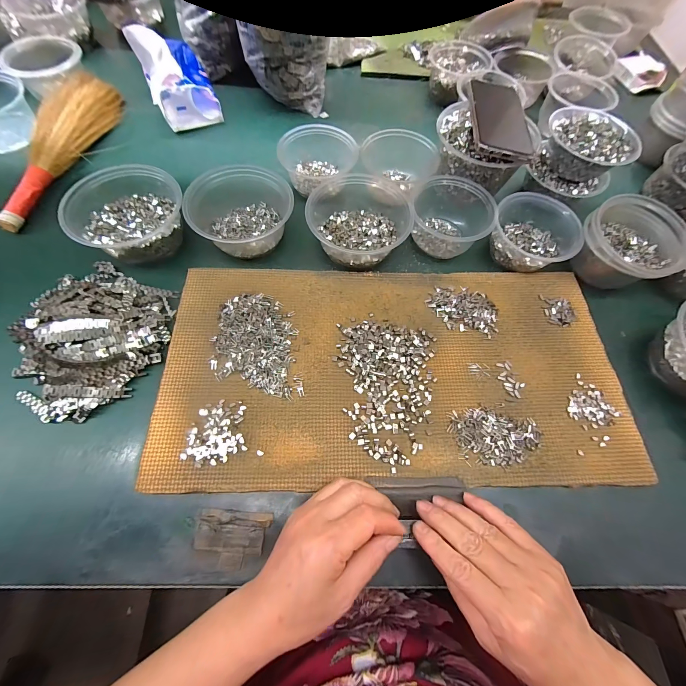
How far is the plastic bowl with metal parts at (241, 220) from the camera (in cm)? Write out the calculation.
Edges: (182, 207), (293, 207)
Physical span ≈ 15.0 cm
Span in the image = 293 − 182 = 111 px
Focal length ≈ 290 px
Distance = focal length × physical span / span in the image = 290 × 15.0 / 111 = 39.2 cm
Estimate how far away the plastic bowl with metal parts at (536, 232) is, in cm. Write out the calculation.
Edges: (489, 237), (584, 236)
Physical span ≈ 13.2 cm
Span in the image = √((584 − 489)² + (237 − 236)²) = 95 px
Distance = focal length × physical span / span in the image = 290 × 13.2 / 95 = 40.3 cm
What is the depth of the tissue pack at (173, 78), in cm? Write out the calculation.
Edges: (142, 25), (192, 130)
Physical span ≈ 19.9 cm
Span in the image = √((192 − 142)² + (130 − 25)²) = 116 px
Distance = focal length × physical span / span in the image = 290 × 19.9 / 116 = 49.8 cm
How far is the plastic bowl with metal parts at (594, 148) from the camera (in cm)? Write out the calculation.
Edges: (547, 144), (641, 144)
Physical span ≈ 13.5 cm
Span in the image = 641 − 547 = 94 px
Distance = focal length × physical span / span in the image = 290 × 13.5 / 94 = 41.6 cm
